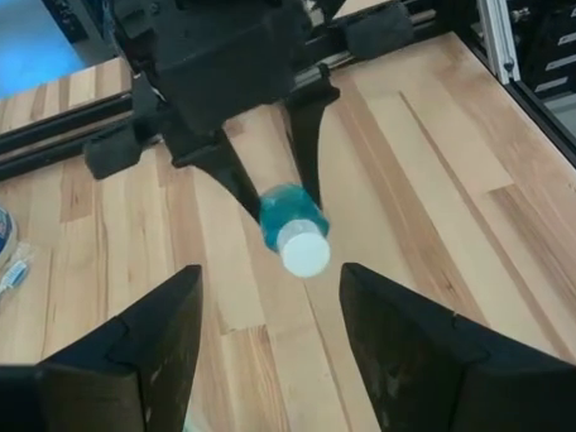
**Question:** If the image's left-right axis were reversed, which side of the white cap located at x=305, y=250 would the toothbrush located at x=15, y=274 be on: left or right?
**Answer:** Right.

**Question:** To reach the white cap located at x=305, y=250 starting at the toothbrush located at x=15, y=274, which would be the wrong way to move in the image, left or right?
**Answer:** Left.

